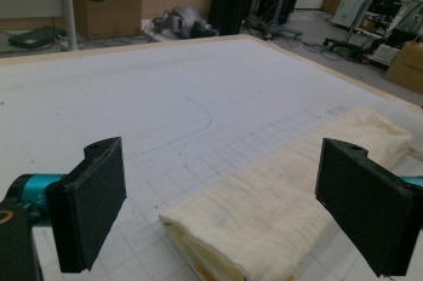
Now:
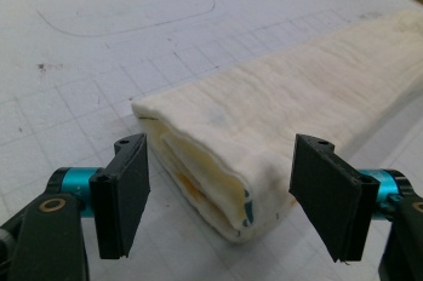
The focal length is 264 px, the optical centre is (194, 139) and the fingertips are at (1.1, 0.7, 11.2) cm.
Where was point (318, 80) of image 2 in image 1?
[294, 180]
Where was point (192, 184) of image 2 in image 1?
[207, 274]
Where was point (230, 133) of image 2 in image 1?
[232, 231]
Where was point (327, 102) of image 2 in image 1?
[303, 197]
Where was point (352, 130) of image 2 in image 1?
[325, 218]
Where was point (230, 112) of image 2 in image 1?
[231, 214]
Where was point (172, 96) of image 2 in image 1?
[187, 206]
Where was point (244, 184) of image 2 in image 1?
[243, 272]
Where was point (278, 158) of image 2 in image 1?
[269, 247]
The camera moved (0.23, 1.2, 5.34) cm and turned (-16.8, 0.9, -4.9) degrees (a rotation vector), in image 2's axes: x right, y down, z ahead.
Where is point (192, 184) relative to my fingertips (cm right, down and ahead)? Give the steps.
Match in image 1: (207, 274)
Lens distortion: small
Corrected for the turn = (207, 274) rotated by (16.8, -0.9, 4.9) degrees = (194, 187)
Shift in y = 187 - 184 = 3 px, too small to triangulate
Depth ≈ 12.0 cm
Right of the camera = (x - centre x) * depth / focal length = (192 - 194) * 12.0 / 264 = -0.1 cm
Down from the camera = (y - centre y) * depth / focal length = (184 - 139) * 12.0 / 264 = 2.0 cm
Offset = (right, down, depth) - fingertips = (-0.1, 2.0, 12.0) - (1.1, 0.7, 11.2) = (-1.2, 1.3, 0.8) cm
Between the fingers? maybe
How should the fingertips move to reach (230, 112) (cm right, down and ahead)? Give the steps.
Match in image 1: (231, 214)
Lens distortion: small
Corrected for the turn = (231, 214) rotated by (16.8, -0.9, 4.9) degrees = (222, 137)
Shift in y = 137 - 112 = 25 px
Pixels from centre = 137 - 139 = -2 px
Depth = (focal length * move down - pixels from centre * move ahead) / shift = (264 * 1.2 - (-2) * 5.34) / 25 = (316.8 - (-10.68)) / 25 = 327.48 / 25 = 13.1 cm
Right of the camera = (x - centre x) * depth / focal length = (230 - 194) * 13.1 / 264 = 1.8 cm
Down from the camera = (y - centre y) * depth / focal length = (112 - 139) * 13.1 / 264 = -1.3 cm
Offset = (right, down, depth) - fingertips = (1.8, -1.3, 13.1) - (1.1, 0.7, 11.2) = (0.7, -2.0, 1.9) cm
Between the fingers? no
